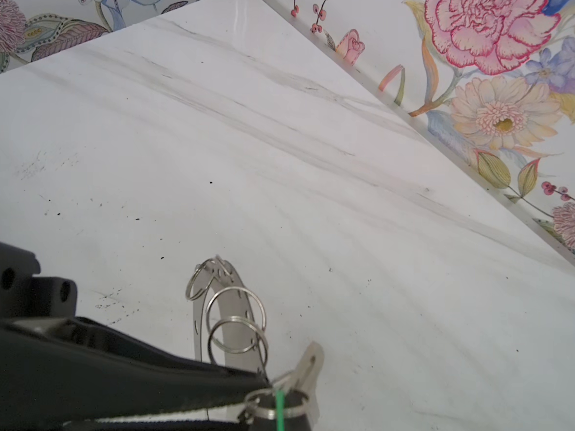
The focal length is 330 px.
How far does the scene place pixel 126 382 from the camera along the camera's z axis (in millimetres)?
81

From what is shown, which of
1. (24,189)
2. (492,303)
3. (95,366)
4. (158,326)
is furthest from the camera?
(492,303)

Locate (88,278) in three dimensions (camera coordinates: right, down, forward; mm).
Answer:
(-215, 64, 342)

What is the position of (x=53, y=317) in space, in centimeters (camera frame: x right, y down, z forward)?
(-8.7, 3.6, 11.7)

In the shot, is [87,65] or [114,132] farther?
[87,65]

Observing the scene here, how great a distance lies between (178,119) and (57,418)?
17.42 inches

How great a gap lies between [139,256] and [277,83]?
338 millimetres

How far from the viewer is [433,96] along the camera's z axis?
548mm

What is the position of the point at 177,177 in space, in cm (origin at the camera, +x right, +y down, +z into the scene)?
(-14.4, -4.6, 42.3)

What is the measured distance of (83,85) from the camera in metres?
0.465

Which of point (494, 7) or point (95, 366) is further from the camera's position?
point (494, 7)

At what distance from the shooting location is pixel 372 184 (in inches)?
18.82

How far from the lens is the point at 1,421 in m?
0.067

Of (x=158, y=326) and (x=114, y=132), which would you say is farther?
(x=114, y=132)

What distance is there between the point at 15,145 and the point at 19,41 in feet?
0.666

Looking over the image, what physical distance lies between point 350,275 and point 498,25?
35.6 centimetres

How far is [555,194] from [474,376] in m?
0.290

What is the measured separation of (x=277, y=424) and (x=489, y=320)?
0.423 m

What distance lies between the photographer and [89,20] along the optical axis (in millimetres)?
550

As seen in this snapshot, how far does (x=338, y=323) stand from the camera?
37.1cm

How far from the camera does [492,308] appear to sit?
418 mm

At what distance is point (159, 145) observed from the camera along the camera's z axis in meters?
0.441

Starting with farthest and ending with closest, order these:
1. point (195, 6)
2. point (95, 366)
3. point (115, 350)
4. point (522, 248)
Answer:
point (195, 6)
point (522, 248)
point (115, 350)
point (95, 366)
